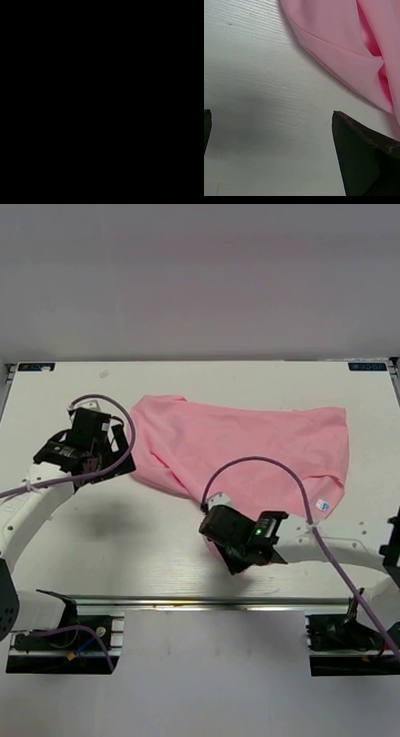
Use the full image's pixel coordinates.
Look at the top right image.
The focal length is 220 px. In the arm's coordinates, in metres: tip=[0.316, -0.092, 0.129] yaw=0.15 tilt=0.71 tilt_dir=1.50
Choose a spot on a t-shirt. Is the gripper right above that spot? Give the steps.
T-shirt: at (370, 11)
Spot straight below the gripper: (257, 85)
Error right in the image ≈ 0.123 m
Error up in the image ≈ 0.085 m
Image right, in the arm's axes = (cos(yaw), sin(yaw)) = (cos(0.15), sin(0.15)) = (0.989, 0.149)
Image up, in the arm's axes = (-sin(yaw), cos(yaw)) = (-0.149, 0.989)
Move = error right * image right + error up * image up = 0.123 * (0.989, 0.149) + 0.085 * (-0.149, 0.989) = (0.109, 0.102) m
Target = tip + move = (0.316, -0.092) + (0.109, 0.102) = (0.425, 0.010) m
Length of the move = sqrt(0.109^2 + 0.102^2) = 0.149 m
Lined up (within 0.02 m)? 0.149 >= 0.02, so no
